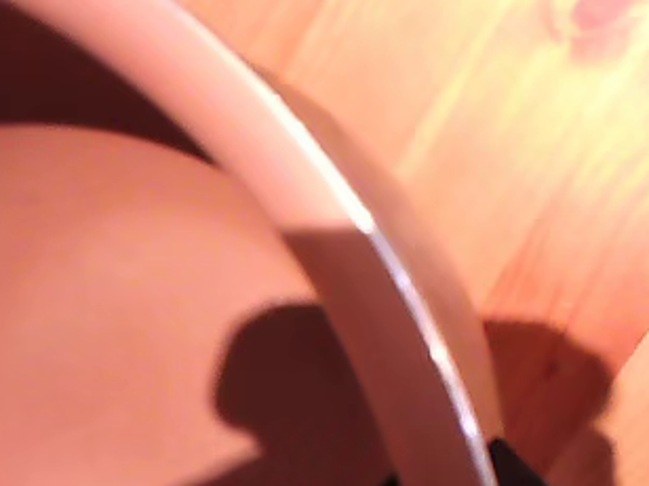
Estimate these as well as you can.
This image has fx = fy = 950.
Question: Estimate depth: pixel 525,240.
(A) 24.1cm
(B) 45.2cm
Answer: (A) 24.1cm

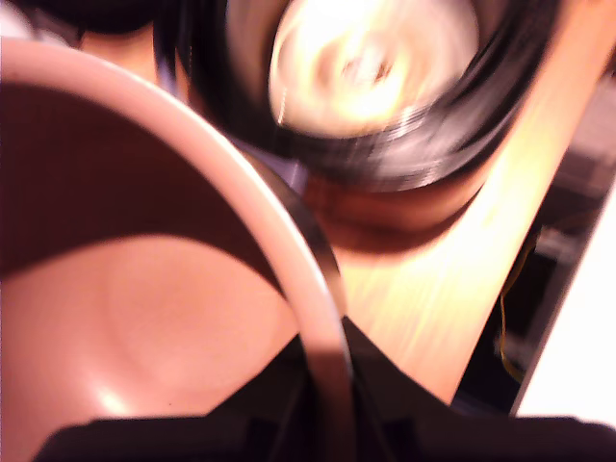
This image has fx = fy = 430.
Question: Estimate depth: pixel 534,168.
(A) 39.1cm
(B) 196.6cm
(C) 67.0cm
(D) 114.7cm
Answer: (A) 39.1cm

